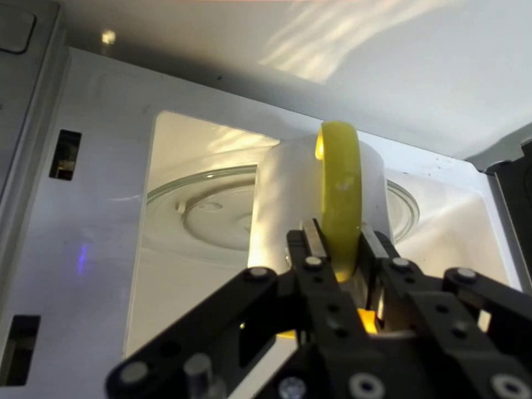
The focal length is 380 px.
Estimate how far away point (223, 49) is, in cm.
23.4
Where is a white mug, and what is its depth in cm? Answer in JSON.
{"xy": [287, 205], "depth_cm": 18.2}
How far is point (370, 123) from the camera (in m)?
0.306
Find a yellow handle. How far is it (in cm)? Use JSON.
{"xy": [342, 191], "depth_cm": 15.8}
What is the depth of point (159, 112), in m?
0.219
